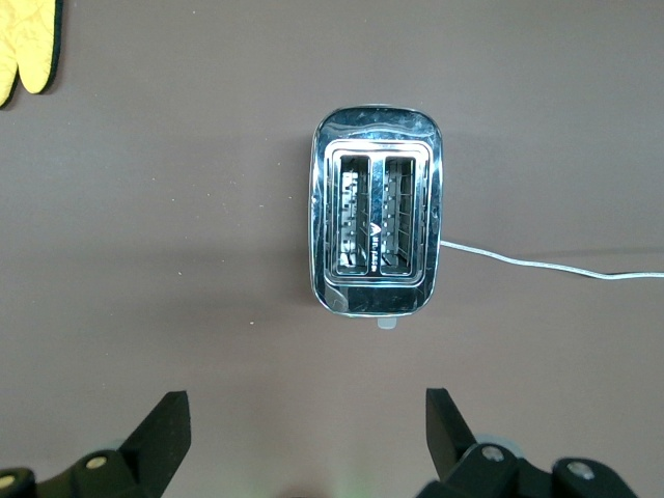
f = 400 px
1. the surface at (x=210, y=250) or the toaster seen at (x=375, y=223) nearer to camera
the toaster seen at (x=375, y=223)
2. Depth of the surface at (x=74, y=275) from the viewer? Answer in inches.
25.8 inches
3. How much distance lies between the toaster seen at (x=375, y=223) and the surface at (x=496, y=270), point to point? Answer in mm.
295 millimetres
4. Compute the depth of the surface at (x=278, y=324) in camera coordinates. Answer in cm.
66.8 centimetres
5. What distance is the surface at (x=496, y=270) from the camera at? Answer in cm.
65.7 centimetres
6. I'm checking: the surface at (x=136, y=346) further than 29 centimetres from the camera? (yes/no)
yes
